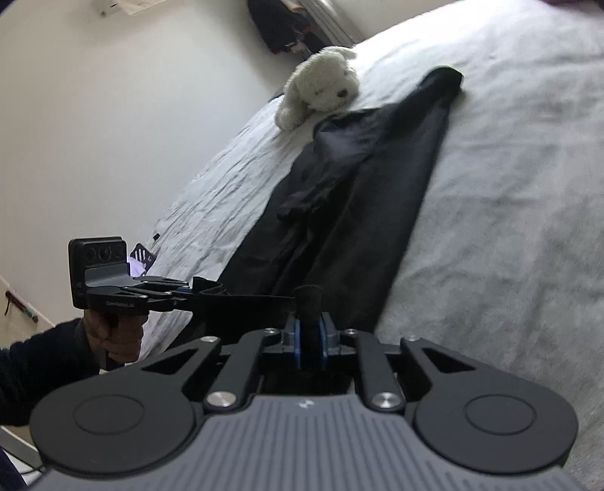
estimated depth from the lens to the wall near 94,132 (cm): 138
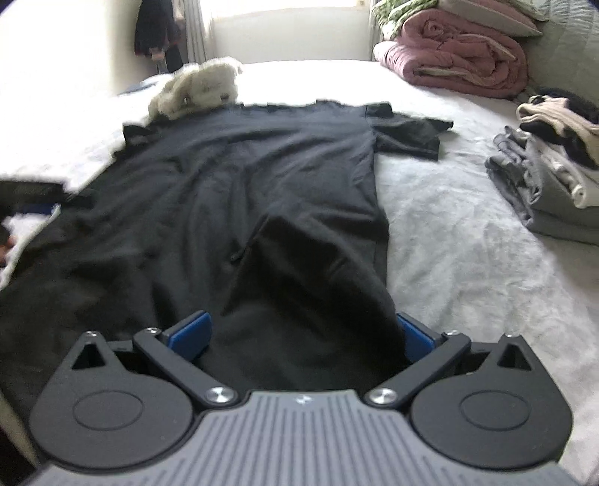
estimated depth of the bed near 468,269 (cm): 18
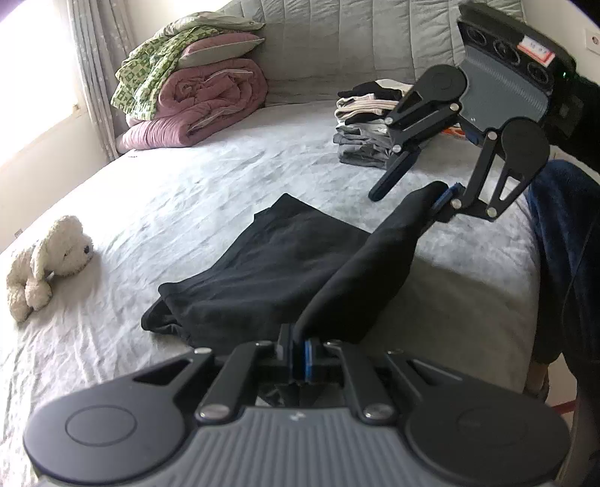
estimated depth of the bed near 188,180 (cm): 65
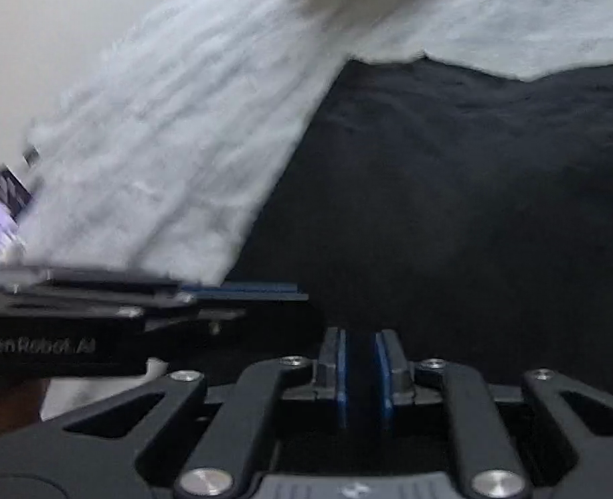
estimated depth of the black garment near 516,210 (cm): 20
